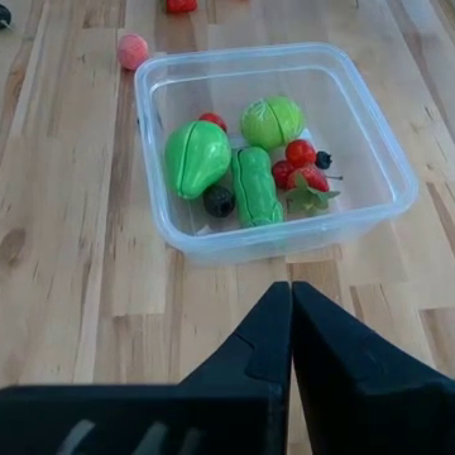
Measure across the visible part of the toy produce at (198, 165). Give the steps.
Actual size ~ 5.6 cm
Endpoints: (198, 121), (198, 196)
Size in pixels = 196 - 121 = 75 px
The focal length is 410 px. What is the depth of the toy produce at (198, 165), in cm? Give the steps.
Distance = focal length * actual size / size in pixels = 410 * 5.6 / 75 = 30.6 cm
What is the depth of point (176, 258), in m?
0.303
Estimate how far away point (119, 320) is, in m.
0.275
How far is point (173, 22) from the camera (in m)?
0.449
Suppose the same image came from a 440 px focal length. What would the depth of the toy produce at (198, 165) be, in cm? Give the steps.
Distance = focal length * actual size / size in pixels = 440 * 5.6 / 75 = 32.9 cm
